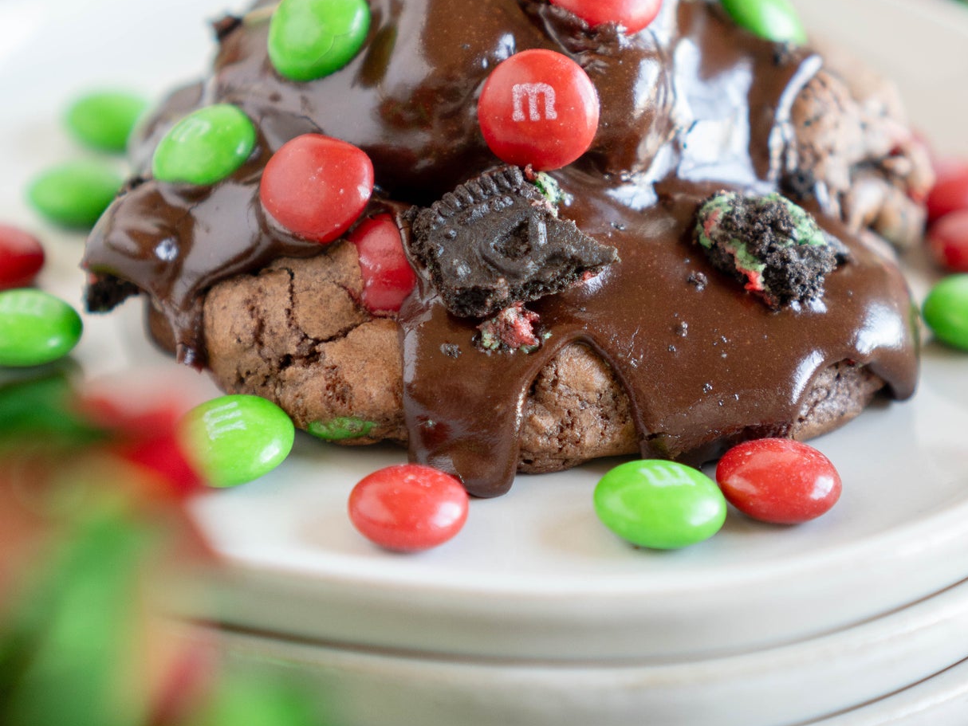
[request] Let me know the length of the red m&m candy at (777,480). Reply in plain English.
[reply] The span of the red m&m candy at (777,480) along its longest direction is 1.3 centimeters.
[request] What is the longest measurement of the green candy shell at (660,504)? Reply in plain English.
[reply] Measured along its longest side, the green candy shell at (660,504) is about 1.3 centimeters.
[request] From this photo, how wide is the oreo cookie chunk at (500,244)? Reply in plain English.
[reply] The oreo cookie chunk at (500,244) is roughly 2.2 centimeters across.
